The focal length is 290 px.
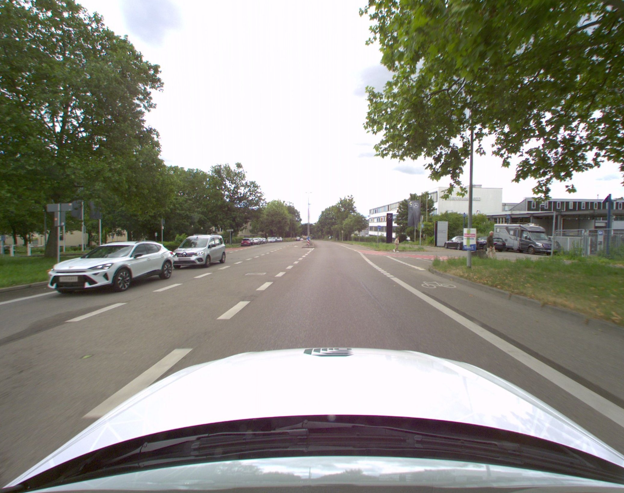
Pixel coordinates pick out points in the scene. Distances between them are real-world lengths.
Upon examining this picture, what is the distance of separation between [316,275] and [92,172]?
13.4 m

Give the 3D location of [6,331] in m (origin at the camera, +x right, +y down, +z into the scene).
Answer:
(-5.13, 1.41, 5.20)

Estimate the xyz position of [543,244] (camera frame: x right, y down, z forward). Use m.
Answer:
(20.69, -0.20, 25.40)

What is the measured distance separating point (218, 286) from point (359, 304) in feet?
16.8

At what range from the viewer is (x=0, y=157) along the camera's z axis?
1710 cm

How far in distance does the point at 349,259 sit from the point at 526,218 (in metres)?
33.5

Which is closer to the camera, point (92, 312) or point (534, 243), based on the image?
point (92, 312)

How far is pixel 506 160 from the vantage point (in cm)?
998

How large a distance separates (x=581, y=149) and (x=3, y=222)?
205 ft

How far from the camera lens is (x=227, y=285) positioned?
31.7 feet

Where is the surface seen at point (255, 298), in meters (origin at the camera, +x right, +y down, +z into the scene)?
(-1.42, 1.27, 7.47)

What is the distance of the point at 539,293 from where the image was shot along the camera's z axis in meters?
6.12

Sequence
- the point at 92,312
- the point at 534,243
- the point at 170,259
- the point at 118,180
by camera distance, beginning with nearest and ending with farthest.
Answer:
the point at 92,312, the point at 170,259, the point at 118,180, the point at 534,243

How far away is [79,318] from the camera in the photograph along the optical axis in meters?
6.02

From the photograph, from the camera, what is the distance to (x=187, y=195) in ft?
194

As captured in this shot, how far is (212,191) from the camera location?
57.5 metres

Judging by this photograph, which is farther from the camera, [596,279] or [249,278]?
[249,278]

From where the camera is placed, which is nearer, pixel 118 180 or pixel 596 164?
pixel 596 164

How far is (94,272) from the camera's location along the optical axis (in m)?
8.52

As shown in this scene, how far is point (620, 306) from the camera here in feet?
15.5

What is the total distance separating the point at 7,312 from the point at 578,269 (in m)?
16.1

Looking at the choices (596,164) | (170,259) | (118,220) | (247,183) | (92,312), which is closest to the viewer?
(92,312)

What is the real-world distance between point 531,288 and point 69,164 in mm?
19810
